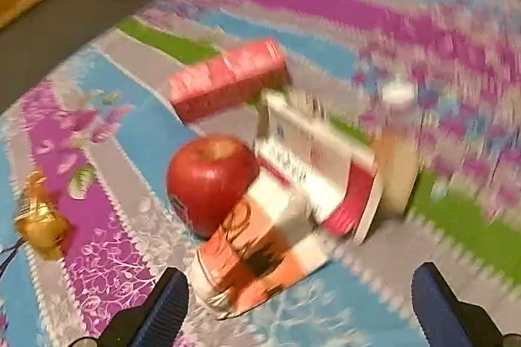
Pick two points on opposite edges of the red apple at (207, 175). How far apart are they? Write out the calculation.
Physical size ~ 7.4 cm
Opposite edges: (178, 214), (237, 138)
Size in pixels = sqrt((237 - 178)**2 + (214 - 138)**2) = 96 px
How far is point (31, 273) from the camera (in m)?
0.28
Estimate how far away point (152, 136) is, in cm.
38.3
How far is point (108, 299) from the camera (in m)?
0.26
